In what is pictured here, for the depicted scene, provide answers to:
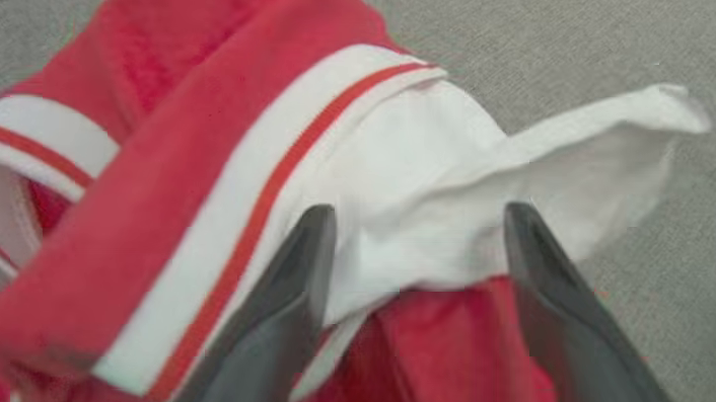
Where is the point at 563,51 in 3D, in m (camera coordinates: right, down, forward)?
(0.105, -0.077, 0.243)

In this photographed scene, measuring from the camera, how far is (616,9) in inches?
10.59

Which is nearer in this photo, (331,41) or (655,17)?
(331,41)

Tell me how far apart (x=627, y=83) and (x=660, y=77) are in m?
0.03

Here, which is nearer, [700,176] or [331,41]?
[331,41]

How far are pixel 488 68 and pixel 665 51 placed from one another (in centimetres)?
12.0

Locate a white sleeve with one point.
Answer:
(562, 162)

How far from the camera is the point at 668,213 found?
8.49 inches

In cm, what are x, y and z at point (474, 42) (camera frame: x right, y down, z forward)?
(5.6, -7.7, 23.4)

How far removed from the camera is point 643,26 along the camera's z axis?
268mm

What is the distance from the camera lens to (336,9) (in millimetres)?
140

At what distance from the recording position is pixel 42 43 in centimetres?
19.5

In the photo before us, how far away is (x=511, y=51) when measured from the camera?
23.6cm

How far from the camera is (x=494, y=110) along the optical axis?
216 mm

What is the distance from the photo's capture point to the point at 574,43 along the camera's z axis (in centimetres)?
24.8

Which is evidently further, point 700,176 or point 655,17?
point 655,17

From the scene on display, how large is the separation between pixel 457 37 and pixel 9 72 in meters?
0.18
